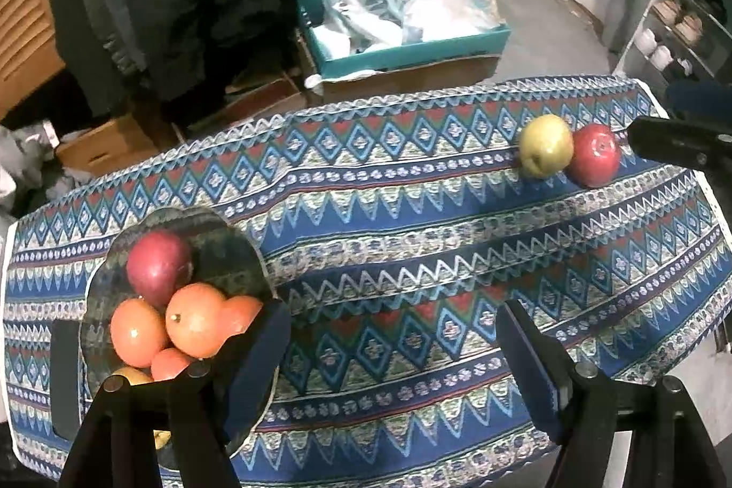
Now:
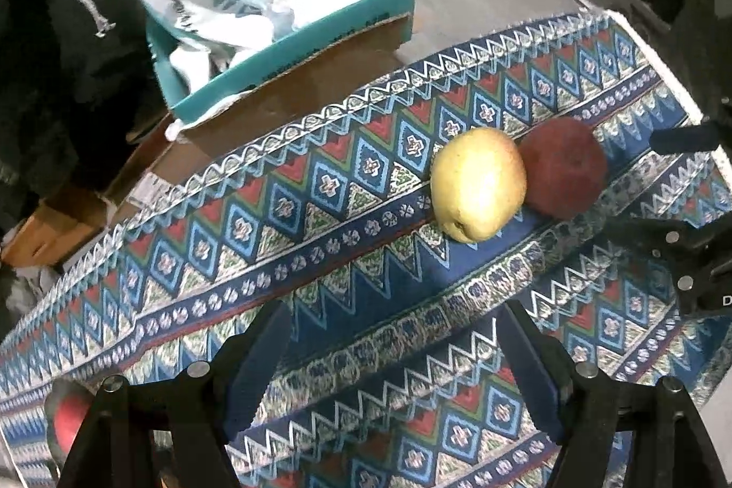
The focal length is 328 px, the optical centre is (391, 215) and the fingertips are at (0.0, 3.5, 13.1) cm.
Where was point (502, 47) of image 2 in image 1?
[564, 85]
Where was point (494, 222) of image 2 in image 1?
[556, 161]
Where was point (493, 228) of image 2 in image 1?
[555, 164]
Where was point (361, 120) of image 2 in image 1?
[480, 99]
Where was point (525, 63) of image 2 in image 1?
[576, 98]
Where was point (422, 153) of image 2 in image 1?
[511, 129]
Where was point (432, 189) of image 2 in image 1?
[521, 142]
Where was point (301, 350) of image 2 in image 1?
[420, 220]
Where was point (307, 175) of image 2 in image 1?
[442, 120]
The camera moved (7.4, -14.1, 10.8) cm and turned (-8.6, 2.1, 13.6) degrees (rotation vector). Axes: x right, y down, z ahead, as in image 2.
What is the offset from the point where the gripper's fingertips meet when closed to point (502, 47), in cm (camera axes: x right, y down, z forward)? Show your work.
In image 1: (564, 85)
Lens distortion: too large to triangulate
Depth ≈ 26.4 cm
Right of the camera ≈ 10.3 cm
Down from the camera ≈ -15.6 cm
From the fingertips = (right, down, depth) − fingertips = (10.3, -15.6, 26.4) − (0.0, 3.5, 13.1) = (10.3, -19.1, 13.3) cm
Between the fingers? no
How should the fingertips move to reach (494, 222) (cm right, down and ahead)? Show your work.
In image 1: (556, 161)
Lens distortion: too large to triangulate
Depth ≈ 18.6 cm
Right of the camera ≈ 6.1 cm
Down from the camera ≈ 0.4 cm
From the fingertips = (right, down, depth) − fingertips = (6.1, 0.4, 18.6) − (0.0, 3.5, 13.1) = (6.1, -3.1, 5.5) cm
Between the fingers? no
